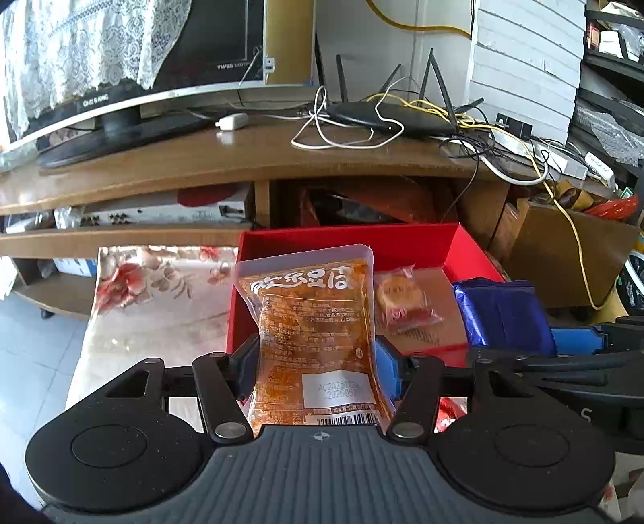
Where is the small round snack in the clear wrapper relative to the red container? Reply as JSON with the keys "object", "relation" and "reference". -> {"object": "small round wrapped snack", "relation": "in", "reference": "red box"}
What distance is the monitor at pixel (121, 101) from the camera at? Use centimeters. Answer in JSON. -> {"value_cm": 43.6}
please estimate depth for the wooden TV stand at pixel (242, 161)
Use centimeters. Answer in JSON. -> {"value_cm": 35.3}
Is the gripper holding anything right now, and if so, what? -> Yes, it seems to be holding a clear plastic pouch with orange contents and a barcode between its fingers.
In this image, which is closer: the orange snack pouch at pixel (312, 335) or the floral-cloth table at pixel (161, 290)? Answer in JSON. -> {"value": "orange snack pouch"}
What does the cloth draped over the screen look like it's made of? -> It looks like white lace fabric.
